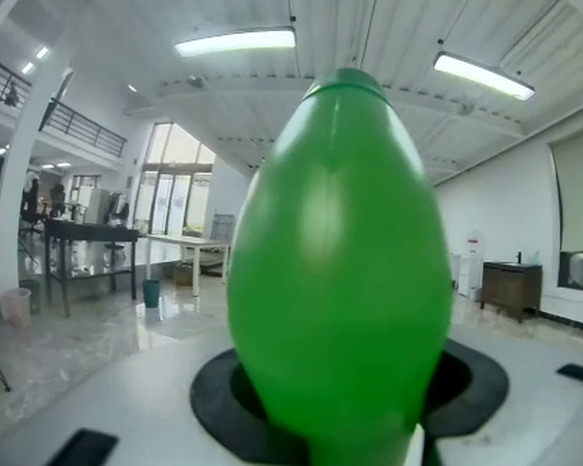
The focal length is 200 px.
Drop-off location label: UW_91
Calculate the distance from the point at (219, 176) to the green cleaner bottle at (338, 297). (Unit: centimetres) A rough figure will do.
roughly 622cm
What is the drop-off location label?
UW_91
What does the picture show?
A shiny green bottle-like object fills the middle of a wide-angle view of a bright white room with tables, a wooden cabinet, tall windows and a railed upper level.
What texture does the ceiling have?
The ceiling is white with a ribbed, corrugated look.
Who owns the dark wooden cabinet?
The photo can't tell me who owns the cabinet.
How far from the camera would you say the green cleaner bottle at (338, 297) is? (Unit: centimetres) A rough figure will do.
I'd estimate 7cm.
